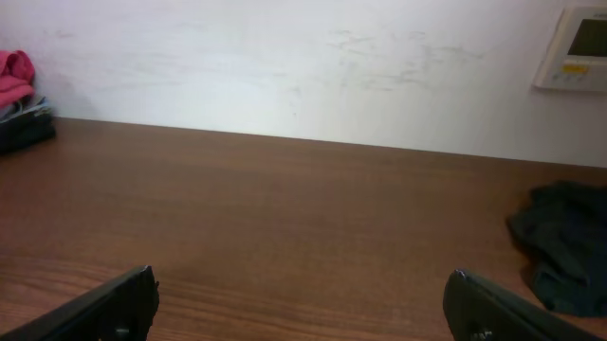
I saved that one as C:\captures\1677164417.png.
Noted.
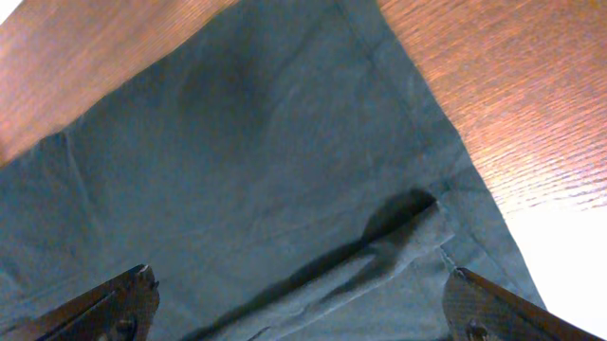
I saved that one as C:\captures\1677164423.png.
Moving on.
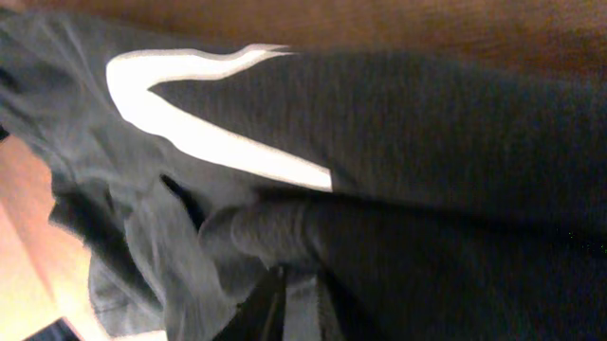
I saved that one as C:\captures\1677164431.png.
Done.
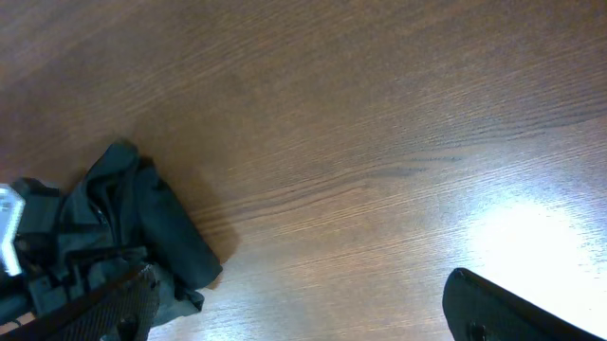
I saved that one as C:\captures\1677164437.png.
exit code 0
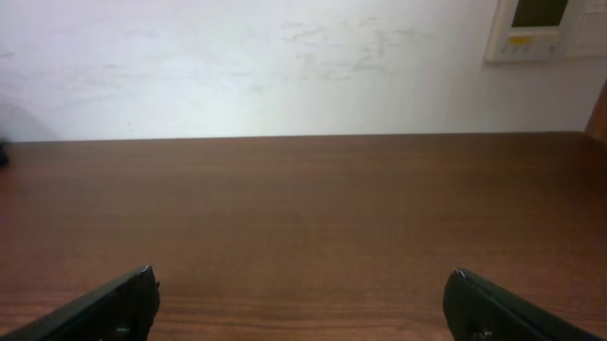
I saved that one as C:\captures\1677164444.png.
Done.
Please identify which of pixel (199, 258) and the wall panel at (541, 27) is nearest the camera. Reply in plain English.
Pixel (199, 258) is the nearer one.
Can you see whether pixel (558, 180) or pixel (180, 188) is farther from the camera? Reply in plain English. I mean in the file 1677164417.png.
Pixel (558, 180), it's more distant.
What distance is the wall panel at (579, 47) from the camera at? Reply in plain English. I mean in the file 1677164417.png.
Looks like 47.7 centimetres.
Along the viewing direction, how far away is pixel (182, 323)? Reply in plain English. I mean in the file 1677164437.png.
Approximately 44.3 centimetres.
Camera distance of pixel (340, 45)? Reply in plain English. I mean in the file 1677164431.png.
It's 8.7 centimetres away.
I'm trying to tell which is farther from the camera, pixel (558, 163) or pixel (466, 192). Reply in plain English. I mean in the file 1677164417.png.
Pixel (558, 163) is more distant.
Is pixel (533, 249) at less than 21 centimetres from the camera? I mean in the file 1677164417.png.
no
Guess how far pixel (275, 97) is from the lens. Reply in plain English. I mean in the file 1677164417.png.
Its depth is about 59.8 centimetres.
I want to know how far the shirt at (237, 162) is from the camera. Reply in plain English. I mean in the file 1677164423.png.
I'd estimate 27.8 centimetres.
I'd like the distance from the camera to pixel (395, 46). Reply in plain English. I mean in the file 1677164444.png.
Somewhere near 54.2 centimetres.
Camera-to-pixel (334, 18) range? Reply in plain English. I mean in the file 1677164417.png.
The camera is 51.7 centimetres from pixel (334, 18).
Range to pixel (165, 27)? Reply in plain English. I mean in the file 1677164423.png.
The depth is 28.5 centimetres.
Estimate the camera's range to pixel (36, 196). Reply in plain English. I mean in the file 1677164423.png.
Close to 35.1 centimetres.
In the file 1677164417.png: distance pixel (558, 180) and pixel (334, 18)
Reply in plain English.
About 47.4 centimetres, straight-line.
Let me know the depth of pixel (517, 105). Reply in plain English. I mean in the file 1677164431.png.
The depth is 6.5 centimetres.
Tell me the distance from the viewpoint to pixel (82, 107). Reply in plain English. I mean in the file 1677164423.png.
Looks like 32.0 centimetres.
